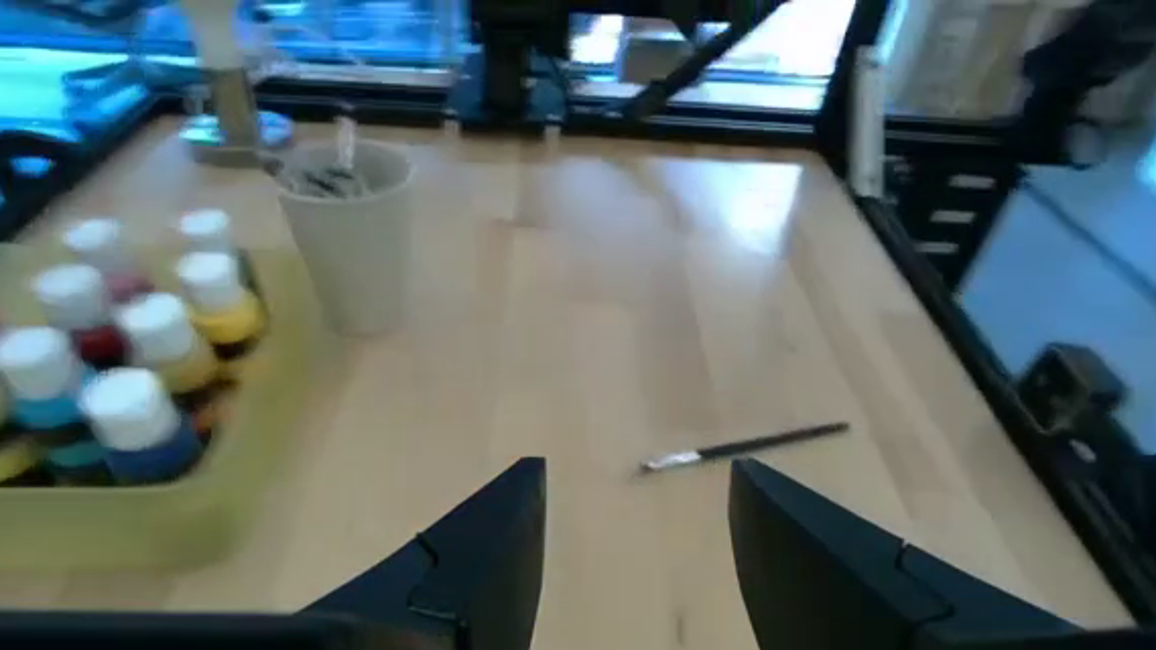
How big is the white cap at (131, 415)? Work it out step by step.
Real size ~ 3.4 cm
Opposite edges: (107, 373), (150, 446)
Size in the image = sqrt((150 - 107)**2 + (446 - 373)**2) = 85 px
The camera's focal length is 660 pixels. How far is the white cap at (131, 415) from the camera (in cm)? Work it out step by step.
Depth = focal length * real size / size in the image = 660 * 3.4 / 85 = 26.4 cm
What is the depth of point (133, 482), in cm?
28.3
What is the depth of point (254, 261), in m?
0.391
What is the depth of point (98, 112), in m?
0.656
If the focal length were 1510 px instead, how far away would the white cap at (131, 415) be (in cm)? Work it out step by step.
Depth = focal length * real size / size in the image = 1510 * 3.4 / 85 = 60.4 cm
